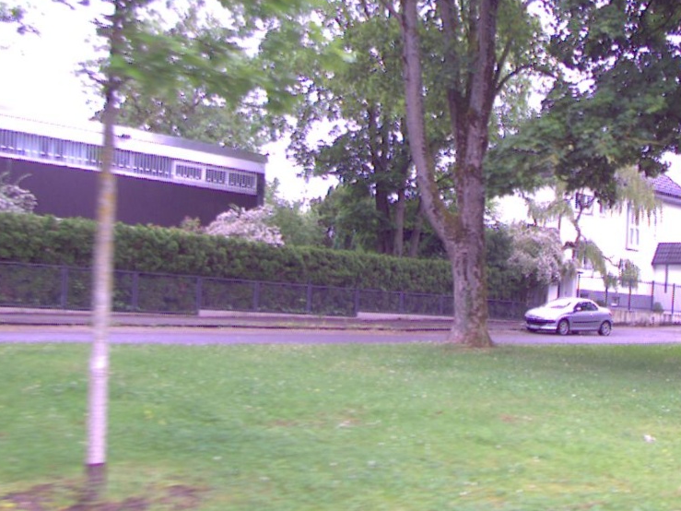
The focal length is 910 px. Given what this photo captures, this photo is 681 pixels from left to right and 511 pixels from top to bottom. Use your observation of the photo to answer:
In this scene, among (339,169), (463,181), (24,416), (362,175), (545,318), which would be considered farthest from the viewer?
(339,169)

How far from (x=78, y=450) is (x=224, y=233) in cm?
2361

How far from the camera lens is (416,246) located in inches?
1515

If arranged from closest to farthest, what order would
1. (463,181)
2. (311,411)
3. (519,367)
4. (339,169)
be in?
(311,411), (519,367), (463,181), (339,169)

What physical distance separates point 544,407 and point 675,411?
1542 millimetres

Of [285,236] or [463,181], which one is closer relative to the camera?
[463,181]

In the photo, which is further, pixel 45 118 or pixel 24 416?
pixel 45 118

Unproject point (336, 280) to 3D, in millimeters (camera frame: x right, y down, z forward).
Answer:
(-66, 873, 32465)

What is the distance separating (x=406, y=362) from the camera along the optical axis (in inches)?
554

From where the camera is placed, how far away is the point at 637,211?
154ft

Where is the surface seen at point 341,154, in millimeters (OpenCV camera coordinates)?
(131, -3717, 35815)

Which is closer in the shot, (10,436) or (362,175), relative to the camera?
(10,436)

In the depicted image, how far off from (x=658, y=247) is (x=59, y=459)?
52.3 m

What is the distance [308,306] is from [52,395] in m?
22.7

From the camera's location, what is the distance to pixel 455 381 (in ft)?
38.5

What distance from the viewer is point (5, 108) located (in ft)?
104

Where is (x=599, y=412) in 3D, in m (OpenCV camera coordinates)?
(2.70, 1.57, 9.19)

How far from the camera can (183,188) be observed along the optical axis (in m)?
35.5

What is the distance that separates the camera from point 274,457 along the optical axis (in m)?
6.32

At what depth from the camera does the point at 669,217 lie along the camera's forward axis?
54.9 metres

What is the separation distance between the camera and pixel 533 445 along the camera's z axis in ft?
23.5

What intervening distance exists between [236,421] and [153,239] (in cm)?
2116

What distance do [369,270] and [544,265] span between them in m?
8.29
